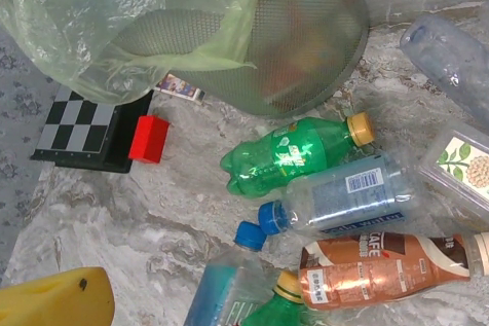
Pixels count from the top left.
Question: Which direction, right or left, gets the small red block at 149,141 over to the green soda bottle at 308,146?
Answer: right

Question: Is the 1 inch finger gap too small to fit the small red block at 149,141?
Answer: yes

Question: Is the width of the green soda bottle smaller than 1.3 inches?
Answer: no

